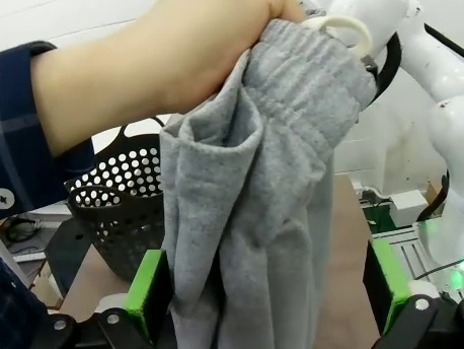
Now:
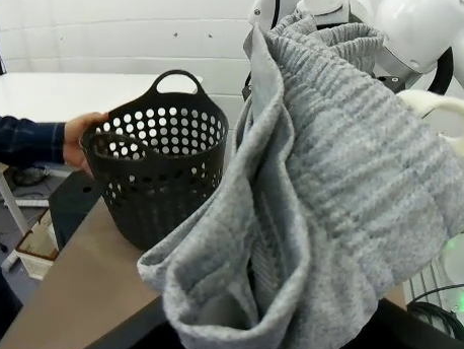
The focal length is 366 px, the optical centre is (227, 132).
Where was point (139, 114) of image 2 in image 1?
[112, 160]
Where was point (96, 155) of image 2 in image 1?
[79, 207]
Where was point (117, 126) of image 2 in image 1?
[94, 175]
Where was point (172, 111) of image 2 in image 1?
[142, 152]
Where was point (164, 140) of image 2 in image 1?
[140, 180]
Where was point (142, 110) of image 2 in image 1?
[114, 155]
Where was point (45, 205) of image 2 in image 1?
[42, 257]
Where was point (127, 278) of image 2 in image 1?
hidden
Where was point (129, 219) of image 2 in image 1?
[120, 259]
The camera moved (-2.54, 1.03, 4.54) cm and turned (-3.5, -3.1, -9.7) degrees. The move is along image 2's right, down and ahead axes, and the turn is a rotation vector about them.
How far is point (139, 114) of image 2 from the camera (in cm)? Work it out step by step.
Same point in image 1: (112, 160)
Lens distortion: small
Without the rotation = (112, 160) rotated by (3.5, 3.1, 9.7) degrees = (132, 120)
Parallax in x = 132 - 139 = -7 px, too small to triangulate
Estimated depth ≈ 68.3 cm
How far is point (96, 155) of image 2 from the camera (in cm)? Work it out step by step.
Same point in image 1: (79, 207)
Lens distortion: too large to triangulate
Estimated depth ≈ 49.2 cm
